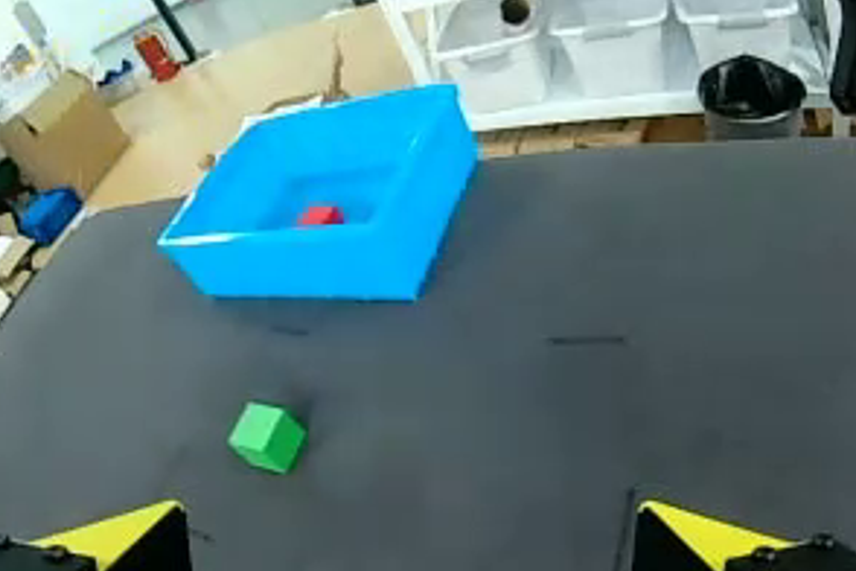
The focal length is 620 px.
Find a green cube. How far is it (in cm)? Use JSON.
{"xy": [266, 435], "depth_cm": 34.7}
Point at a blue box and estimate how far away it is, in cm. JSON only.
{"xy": [382, 251], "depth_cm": 38.4}
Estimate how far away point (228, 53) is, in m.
3.520
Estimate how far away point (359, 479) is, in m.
0.337
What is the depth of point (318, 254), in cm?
40.9
